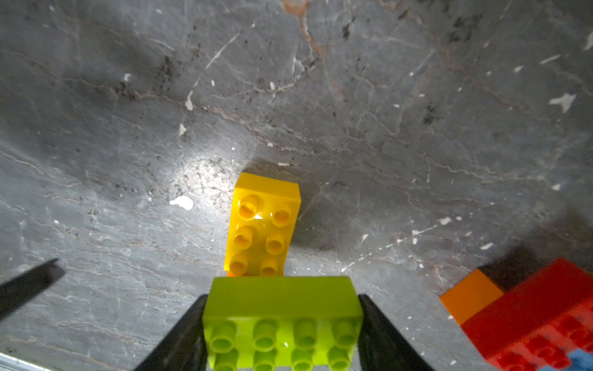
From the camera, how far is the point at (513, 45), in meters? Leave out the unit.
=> 0.090
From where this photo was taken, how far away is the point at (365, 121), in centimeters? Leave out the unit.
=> 10.2
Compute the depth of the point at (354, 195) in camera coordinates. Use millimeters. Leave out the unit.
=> 118
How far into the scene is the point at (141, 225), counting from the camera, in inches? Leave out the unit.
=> 4.9
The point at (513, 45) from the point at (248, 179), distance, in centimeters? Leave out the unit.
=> 13.1
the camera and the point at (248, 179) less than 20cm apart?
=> yes
